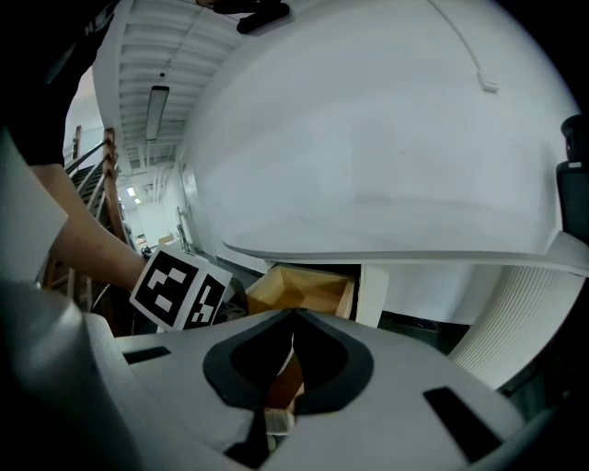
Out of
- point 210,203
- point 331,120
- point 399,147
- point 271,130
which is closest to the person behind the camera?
point 399,147

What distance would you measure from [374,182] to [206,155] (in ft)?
6.614

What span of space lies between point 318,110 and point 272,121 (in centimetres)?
37.1

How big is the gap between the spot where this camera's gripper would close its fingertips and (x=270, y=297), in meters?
0.271

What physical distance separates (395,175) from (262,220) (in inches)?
39.52

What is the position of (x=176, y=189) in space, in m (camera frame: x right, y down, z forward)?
(-3.122, -1.170, 2.862)

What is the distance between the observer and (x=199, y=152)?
1664 mm

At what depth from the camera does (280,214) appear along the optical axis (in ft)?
3.412

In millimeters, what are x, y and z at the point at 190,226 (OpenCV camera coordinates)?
(-2413, -184, 2744)

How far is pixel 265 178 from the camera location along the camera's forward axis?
40.49 inches

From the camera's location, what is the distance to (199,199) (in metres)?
2.051

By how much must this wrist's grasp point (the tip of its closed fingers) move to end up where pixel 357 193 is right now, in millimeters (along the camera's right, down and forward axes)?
(330, -269, 571)

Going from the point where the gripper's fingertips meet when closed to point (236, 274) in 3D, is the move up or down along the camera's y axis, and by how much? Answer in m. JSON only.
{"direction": "down", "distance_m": 0.499}

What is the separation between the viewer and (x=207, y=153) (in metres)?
1.510

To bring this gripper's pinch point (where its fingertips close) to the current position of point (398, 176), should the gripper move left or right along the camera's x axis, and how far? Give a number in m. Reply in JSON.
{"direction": "right", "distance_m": 0.488}

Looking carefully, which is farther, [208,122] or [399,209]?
[208,122]

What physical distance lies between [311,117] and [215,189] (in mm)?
1438

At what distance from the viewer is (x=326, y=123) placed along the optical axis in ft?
2.116

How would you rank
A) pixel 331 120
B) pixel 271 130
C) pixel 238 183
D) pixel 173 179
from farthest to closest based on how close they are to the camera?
pixel 173 179, pixel 238 183, pixel 271 130, pixel 331 120

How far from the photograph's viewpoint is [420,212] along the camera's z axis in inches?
20.39

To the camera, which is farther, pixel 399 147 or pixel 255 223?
pixel 255 223

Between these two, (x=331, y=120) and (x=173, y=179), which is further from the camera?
(x=173, y=179)

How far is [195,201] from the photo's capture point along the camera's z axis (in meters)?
2.184

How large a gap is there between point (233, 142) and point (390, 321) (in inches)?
78.48

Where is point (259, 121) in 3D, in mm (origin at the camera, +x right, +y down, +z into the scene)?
(-283, -889, 896)

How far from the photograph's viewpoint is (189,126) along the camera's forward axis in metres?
1.785

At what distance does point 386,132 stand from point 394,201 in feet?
1.104
